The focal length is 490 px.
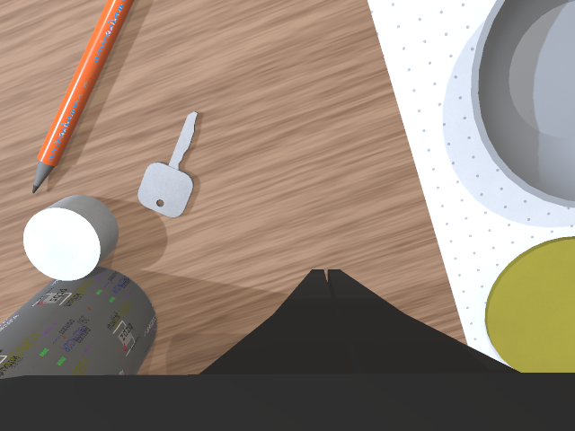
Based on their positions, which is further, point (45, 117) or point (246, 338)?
point (45, 117)

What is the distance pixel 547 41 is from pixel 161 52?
0.592 ft

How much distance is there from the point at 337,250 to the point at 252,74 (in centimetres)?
10.0

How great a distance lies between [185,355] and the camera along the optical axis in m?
0.286

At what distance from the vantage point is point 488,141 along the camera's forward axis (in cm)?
21.1

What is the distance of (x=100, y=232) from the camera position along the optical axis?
24.3cm

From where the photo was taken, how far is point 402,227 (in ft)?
0.850

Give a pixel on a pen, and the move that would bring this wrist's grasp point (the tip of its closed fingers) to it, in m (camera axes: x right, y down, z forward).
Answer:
(81, 86), offset (-0.108, -0.080, 0.099)

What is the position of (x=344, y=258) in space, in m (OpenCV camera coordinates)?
(0.031, 0.023, 0.265)

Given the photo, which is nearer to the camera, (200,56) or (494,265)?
(200,56)

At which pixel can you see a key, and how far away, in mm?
[170, 178], 252 mm

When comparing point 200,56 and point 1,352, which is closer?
point 1,352

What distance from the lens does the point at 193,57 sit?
23.8cm

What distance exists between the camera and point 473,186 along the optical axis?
9.91 inches

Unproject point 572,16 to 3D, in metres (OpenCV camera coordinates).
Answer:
(0.129, -0.090, 0.223)

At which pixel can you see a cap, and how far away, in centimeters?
(71, 237), 24.0 centimeters

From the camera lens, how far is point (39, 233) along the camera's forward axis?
0.240 metres

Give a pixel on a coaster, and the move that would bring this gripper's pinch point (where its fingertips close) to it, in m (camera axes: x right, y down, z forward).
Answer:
[535,309], offset (0.123, 0.032, 0.130)

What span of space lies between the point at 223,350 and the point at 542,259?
0.591ft

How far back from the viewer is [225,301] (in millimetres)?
275

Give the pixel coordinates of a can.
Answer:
(80,329)

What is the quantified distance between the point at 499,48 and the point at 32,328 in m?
0.234
